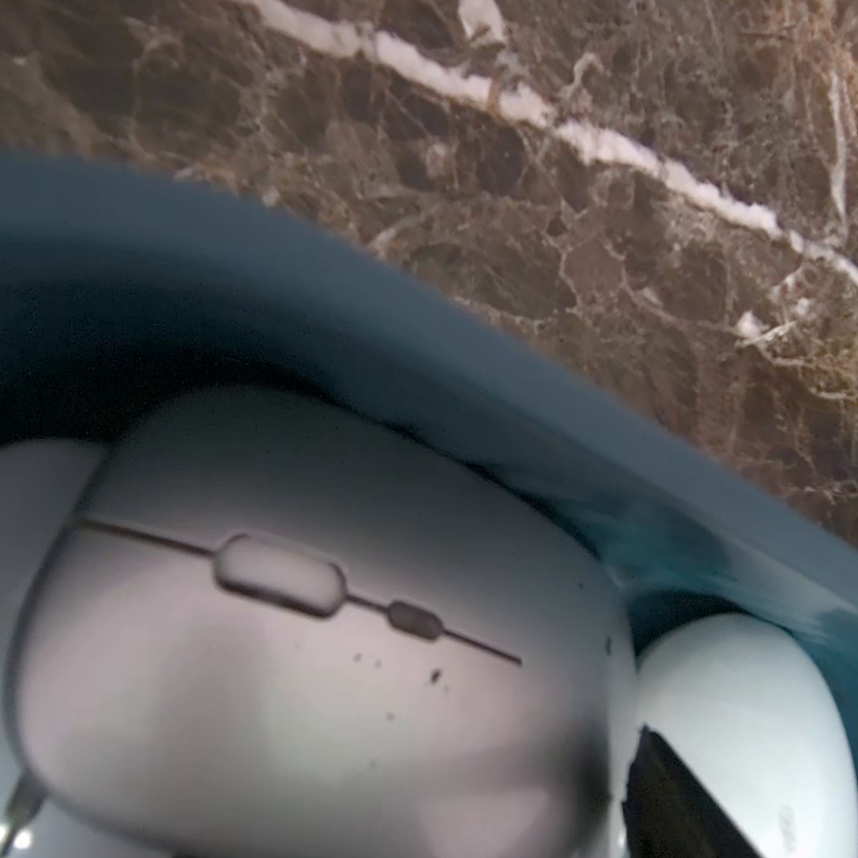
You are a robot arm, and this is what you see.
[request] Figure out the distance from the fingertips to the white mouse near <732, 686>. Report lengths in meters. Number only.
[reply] 0.058
